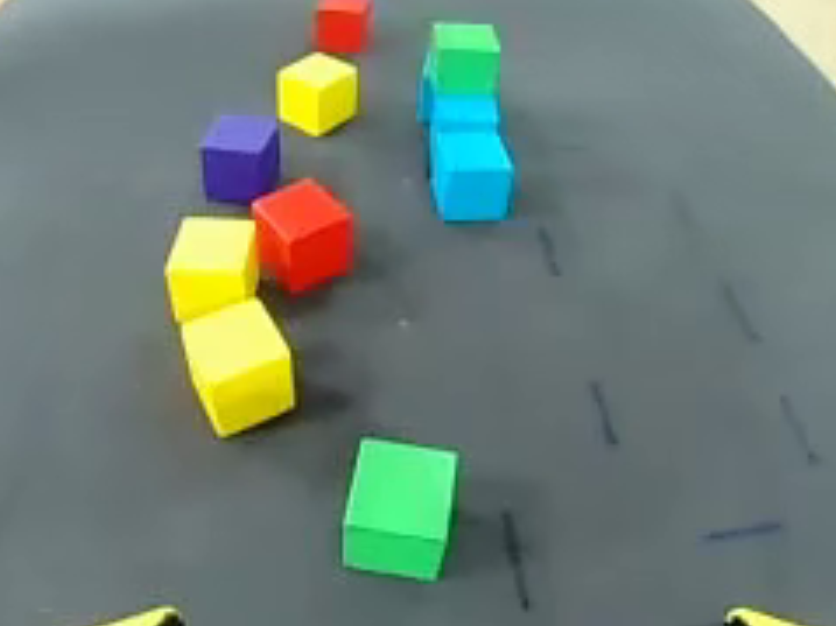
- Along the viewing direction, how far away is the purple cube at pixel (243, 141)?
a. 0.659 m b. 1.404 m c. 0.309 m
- c.
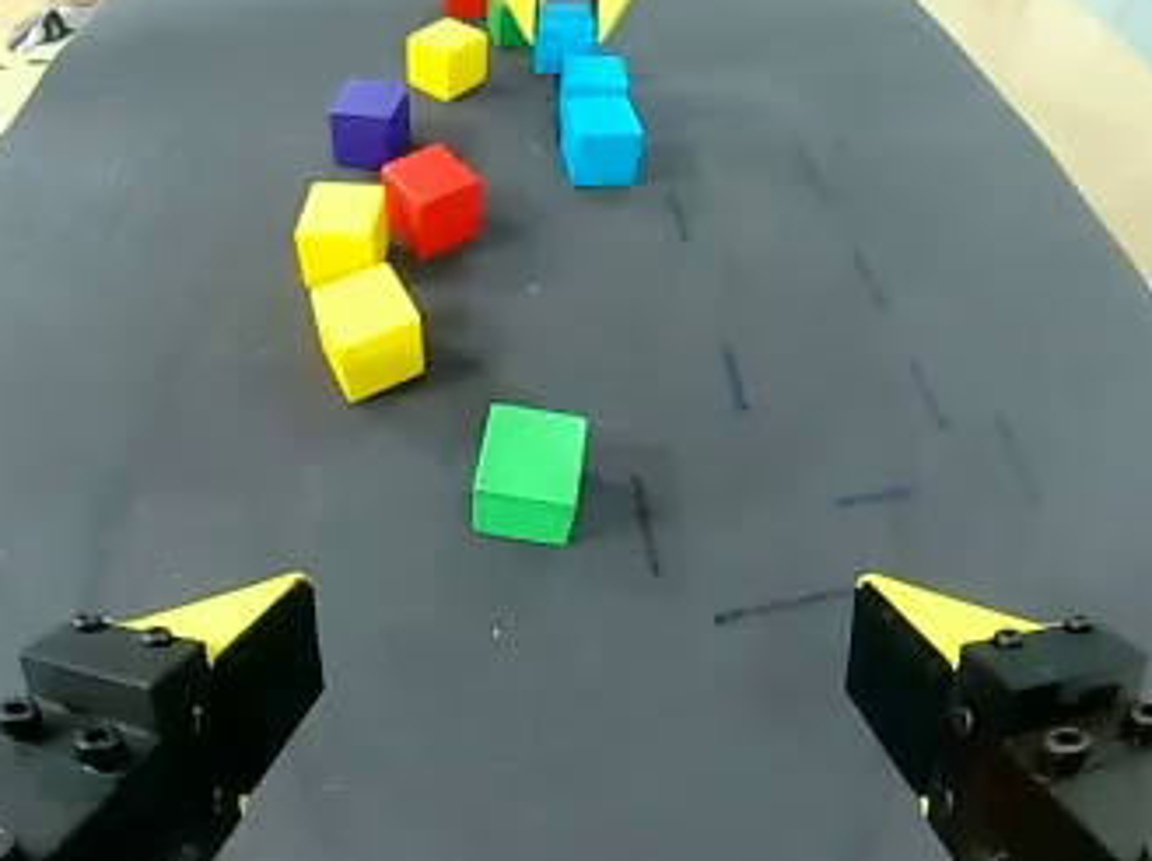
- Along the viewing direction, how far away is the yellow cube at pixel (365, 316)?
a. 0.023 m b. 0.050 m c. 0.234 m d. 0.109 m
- c.
